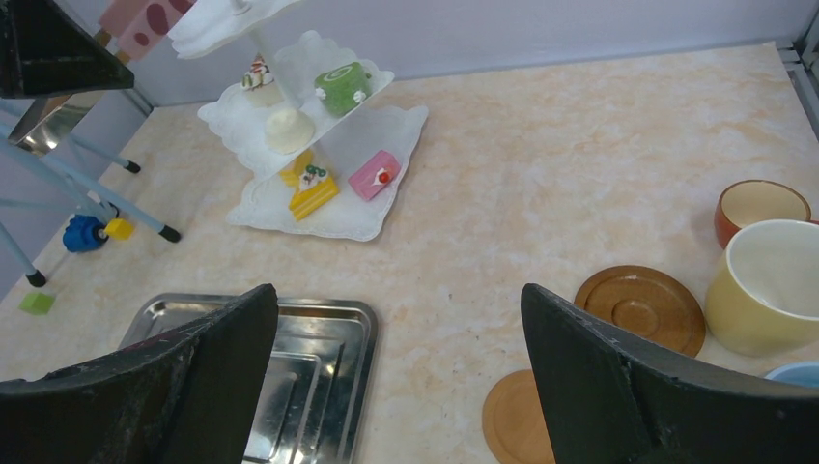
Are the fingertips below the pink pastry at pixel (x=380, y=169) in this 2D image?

Yes.

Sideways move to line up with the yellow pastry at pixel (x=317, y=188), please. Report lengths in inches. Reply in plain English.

The left/right gap between the gripper fingers and the yellow pastry at pixel (x=317, y=188) measures 4.8 in to the left.

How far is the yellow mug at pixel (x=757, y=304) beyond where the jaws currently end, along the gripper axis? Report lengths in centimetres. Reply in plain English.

The gripper's remaining advance to be level with the yellow mug at pixel (x=757, y=304) is 7.0 cm.

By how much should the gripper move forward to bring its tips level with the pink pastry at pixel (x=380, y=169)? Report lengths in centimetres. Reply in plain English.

Projected onto the approach axis, the distance from the fingertips to the pink pastry at pixel (x=380, y=169) comes to 34.0 cm.

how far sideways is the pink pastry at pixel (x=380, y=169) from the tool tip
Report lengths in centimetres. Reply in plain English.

Lining my fingers up with the pink pastry at pixel (x=380, y=169) takes a sideways move of 3.4 cm to the left.

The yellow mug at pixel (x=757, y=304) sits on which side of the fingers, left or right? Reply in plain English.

To grasp the yellow mug at pixel (x=757, y=304), the jaws have to slide right.

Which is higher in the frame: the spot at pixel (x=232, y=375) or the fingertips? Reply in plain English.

The fingertips are higher in the frame.

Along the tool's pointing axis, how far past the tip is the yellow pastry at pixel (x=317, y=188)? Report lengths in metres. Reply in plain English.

Depth-wise, along the approach, the yellow pastry at pixel (x=317, y=188) lies in front of the fingers by 0.334 m.

